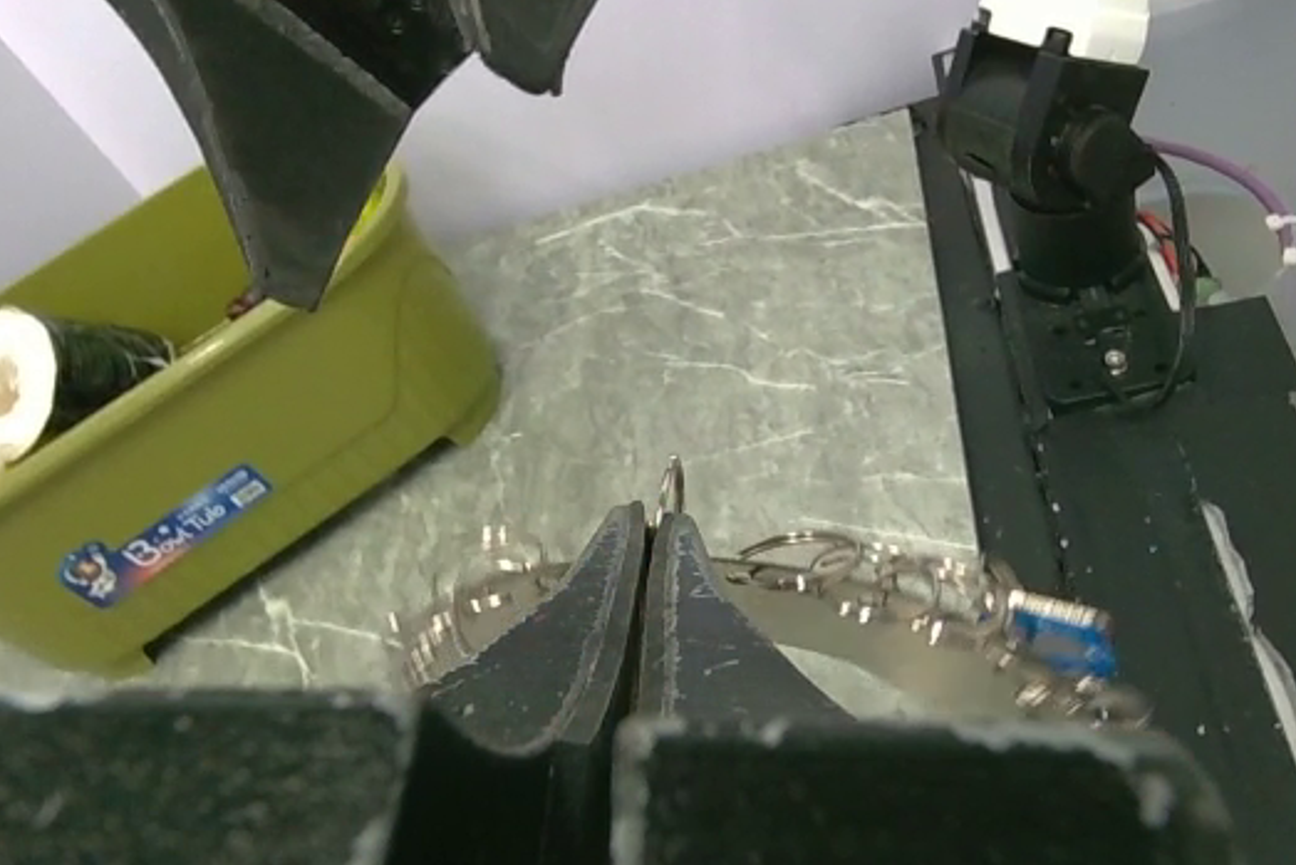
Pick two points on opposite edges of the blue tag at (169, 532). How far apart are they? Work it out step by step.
True size ~ 12.1 cm
Edge pixels: (72, 591), (261, 477)
Apparent size = sqrt((261 - 72)**2 + (591 - 477)**2) = 221 px
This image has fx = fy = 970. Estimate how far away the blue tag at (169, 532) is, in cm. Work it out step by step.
Depth = focal length * true size / apparent size = 970 * 12.1 / 221 = 53.1 cm
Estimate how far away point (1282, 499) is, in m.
0.41
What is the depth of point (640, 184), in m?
0.85
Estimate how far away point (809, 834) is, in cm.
3.1
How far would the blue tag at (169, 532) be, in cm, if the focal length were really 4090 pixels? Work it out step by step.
Depth = focal length * true size / apparent size = 4090 * 12.1 / 221 = 223.9 cm
